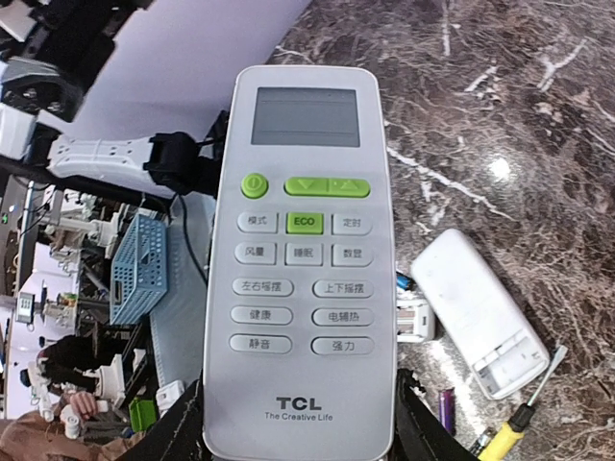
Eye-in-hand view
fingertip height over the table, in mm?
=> 188 millimetres
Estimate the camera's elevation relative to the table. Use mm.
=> 258 millimetres
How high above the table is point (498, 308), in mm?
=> 17 millimetres
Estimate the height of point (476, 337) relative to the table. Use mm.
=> 17 millimetres
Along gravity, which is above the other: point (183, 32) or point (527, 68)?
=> Point (183, 32)
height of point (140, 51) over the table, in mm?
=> 224 millimetres
